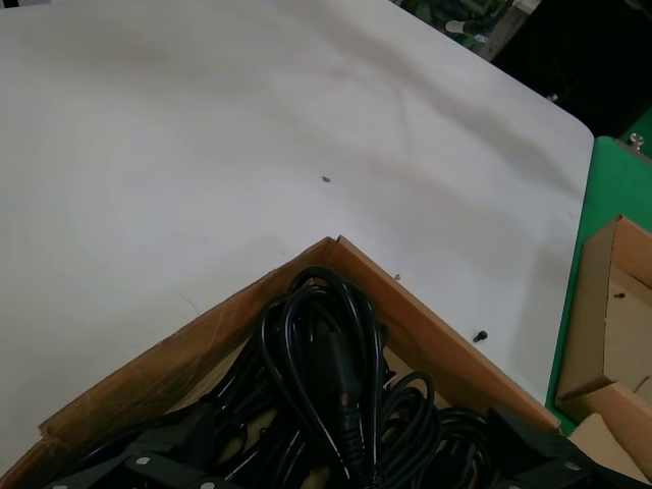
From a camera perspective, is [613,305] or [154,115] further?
[613,305]

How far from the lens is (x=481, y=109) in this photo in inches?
23.38

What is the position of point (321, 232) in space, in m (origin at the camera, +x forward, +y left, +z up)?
(0.336, 0.006, 0.012)

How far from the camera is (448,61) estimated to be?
664 mm

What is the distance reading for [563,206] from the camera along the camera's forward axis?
50.5 cm

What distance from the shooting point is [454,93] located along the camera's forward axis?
23.46 inches

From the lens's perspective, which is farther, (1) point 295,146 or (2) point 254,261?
(1) point 295,146

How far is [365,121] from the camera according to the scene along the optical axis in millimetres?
462

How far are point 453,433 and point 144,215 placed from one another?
0.254m

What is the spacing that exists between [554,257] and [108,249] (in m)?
0.426

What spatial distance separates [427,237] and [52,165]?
311 millimetres

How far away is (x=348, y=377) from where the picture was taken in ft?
0.599

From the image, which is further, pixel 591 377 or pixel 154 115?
pixel 154 115

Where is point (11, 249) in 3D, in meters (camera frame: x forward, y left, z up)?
(0.239, 0.192, -0.001)

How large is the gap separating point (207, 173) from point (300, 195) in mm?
80

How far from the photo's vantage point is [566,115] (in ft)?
2.315

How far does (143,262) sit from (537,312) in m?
0.338

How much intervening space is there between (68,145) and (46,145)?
0.014m

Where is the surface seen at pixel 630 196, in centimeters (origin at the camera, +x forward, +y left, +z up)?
(58.2, -44.5, 7.5)

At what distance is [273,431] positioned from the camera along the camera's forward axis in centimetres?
20.5

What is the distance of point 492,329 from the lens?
33.7 cm

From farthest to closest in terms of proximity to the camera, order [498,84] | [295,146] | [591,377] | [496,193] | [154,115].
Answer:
[498,84]
[496,193]
[295,146]
[154,115]
[591,377]

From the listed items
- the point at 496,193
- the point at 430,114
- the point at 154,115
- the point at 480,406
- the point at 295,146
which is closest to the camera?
the point at 480,406
